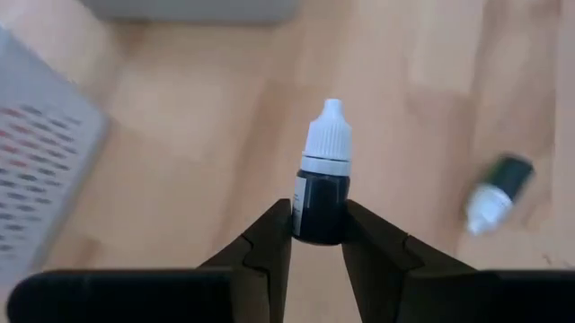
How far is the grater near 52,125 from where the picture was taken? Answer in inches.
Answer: 6.4 inches.
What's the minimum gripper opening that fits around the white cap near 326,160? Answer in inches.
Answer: 0.6 inches.
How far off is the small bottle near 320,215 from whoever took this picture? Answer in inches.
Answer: 3.7 inches.
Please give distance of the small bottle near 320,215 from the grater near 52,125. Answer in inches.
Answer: 6.4 inches.
